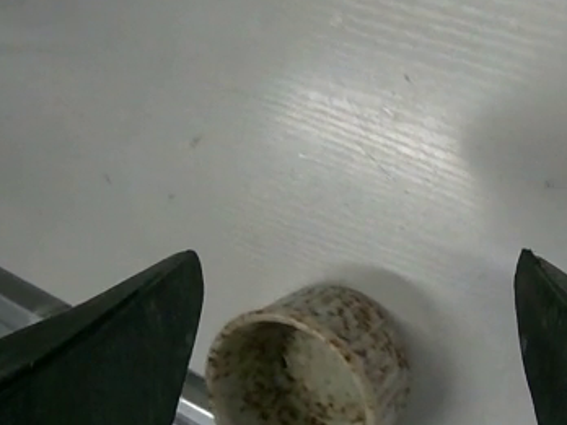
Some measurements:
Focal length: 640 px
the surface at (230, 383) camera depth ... 10.0 in
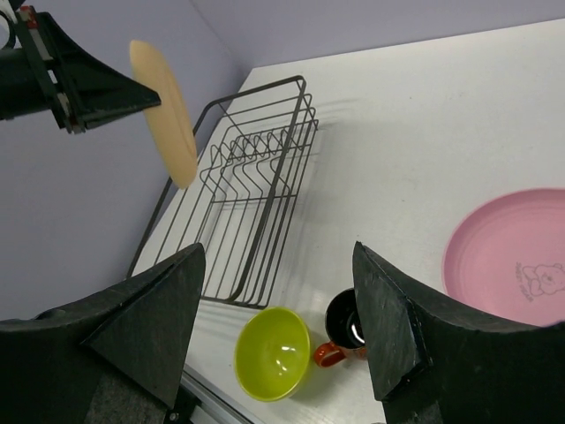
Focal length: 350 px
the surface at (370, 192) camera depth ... 21.4 in
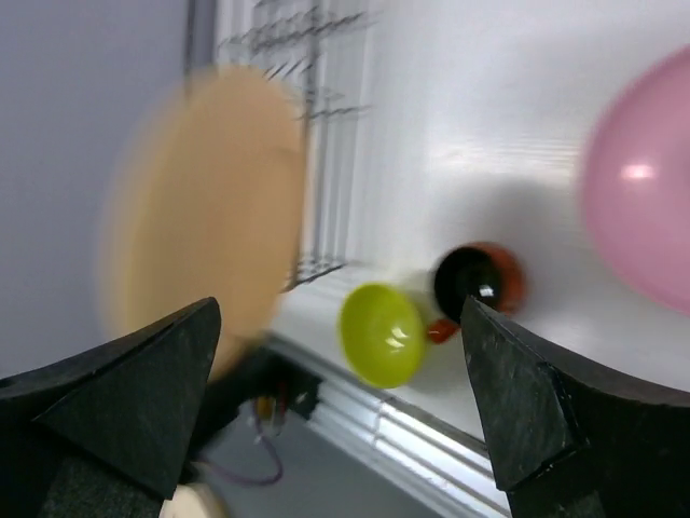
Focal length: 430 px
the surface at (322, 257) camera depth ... 22.6 in
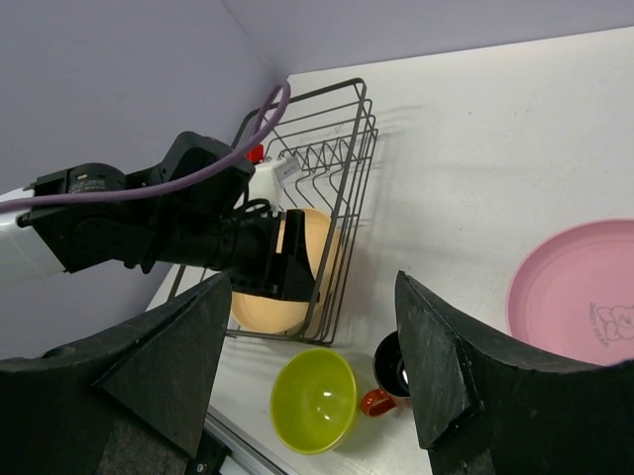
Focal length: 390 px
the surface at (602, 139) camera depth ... 18.4 in
